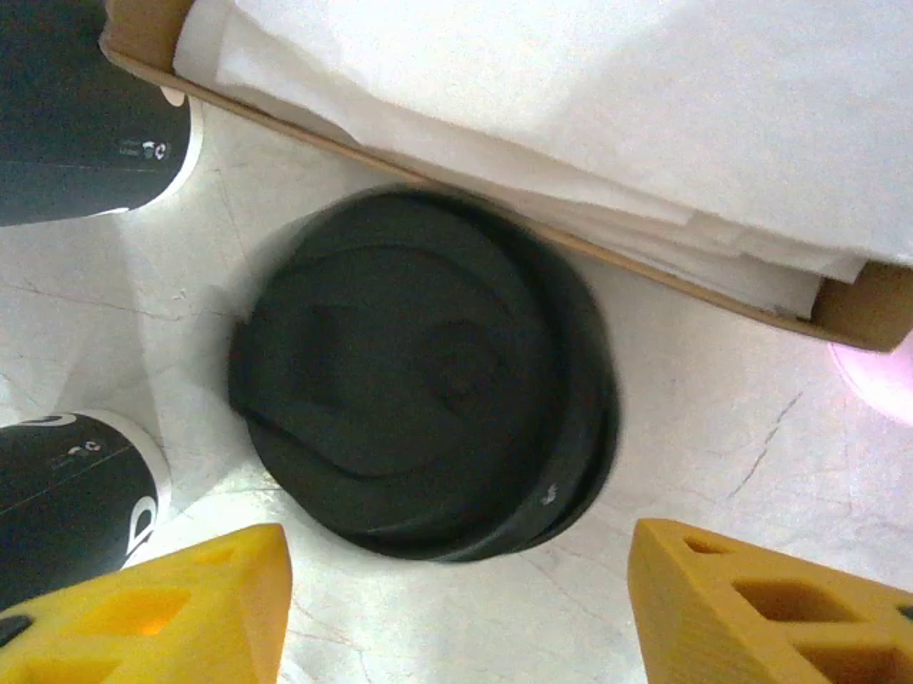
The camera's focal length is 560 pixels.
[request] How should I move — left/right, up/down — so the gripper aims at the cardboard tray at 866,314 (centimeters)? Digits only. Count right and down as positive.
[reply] [10.4, -1.7]
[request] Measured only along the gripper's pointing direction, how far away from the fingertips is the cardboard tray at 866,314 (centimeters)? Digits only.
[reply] 6.3
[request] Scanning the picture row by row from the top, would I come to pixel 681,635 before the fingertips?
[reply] no
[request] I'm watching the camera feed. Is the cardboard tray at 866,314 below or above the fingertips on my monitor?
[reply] above
